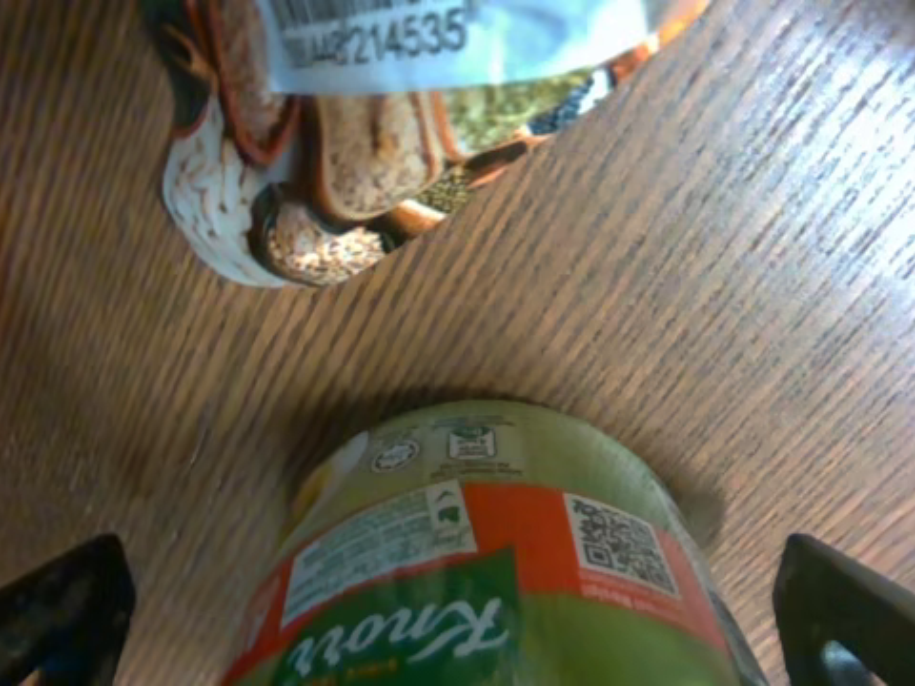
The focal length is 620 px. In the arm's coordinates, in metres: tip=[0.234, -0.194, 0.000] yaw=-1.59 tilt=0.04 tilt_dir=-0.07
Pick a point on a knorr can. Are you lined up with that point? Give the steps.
Knorr can: pixel (492, 563)
Spot straight below the gripper: (458, 520)
Gap right in the image ~ 0.003 m
Gap up in the image ~ 0.026 m, after correcting for the viewing angle (in raw pixels, the point is below the landing spot)
Image right, in the arm's axes = (cos(yaw), sin(yaw)) = (cos(-1.59), sin(-1.59)) = (-0.019, -1.000)
Image up, in the arm's axes = (-sin(yaw), cos(yaw)) = (1.000, -0.019)
Move = gap right * image right + gap up * image up = 0.003 * (-0.019, -1.000) + 0.026 * (1.000, -0.019) = (0.026, -0.003) m
Target = tip + move = (0.234, -0.194) + (0.026, -0.003) = (0.260, -0.197) m
Length of the move = sqrt(0.026**2 + (-0.003)**2) = 0.026 m
Lined up (within 0.02 m)? 0.026 >= 0.02, so no
